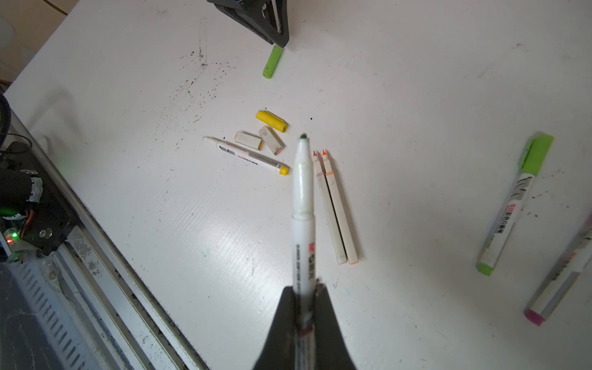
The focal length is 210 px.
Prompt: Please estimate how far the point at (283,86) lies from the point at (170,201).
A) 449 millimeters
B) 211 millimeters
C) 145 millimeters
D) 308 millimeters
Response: B

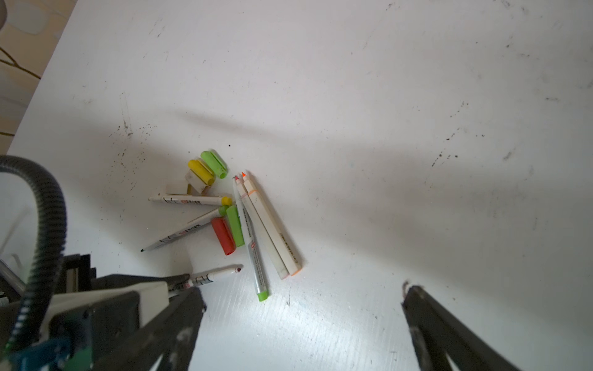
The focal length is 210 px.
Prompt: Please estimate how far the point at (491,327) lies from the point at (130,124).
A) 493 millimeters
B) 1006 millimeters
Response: A

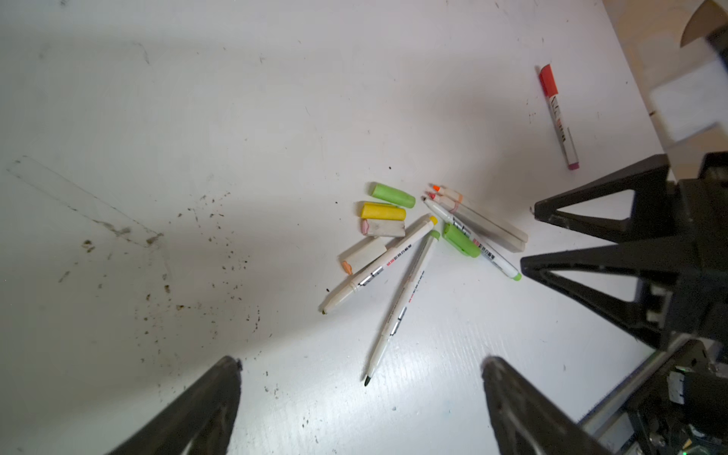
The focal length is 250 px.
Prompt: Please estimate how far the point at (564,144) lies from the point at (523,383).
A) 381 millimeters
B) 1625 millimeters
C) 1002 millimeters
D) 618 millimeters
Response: A

